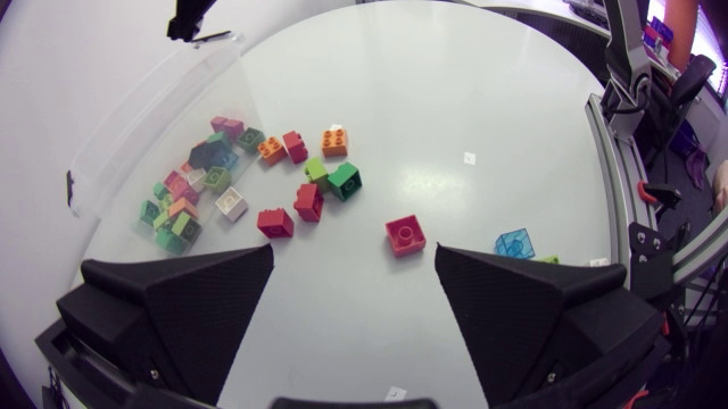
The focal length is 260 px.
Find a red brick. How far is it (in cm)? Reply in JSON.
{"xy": [404, 234], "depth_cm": 24.9}
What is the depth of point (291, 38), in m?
0.66
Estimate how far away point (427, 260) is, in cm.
24.3
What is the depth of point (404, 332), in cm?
20.7
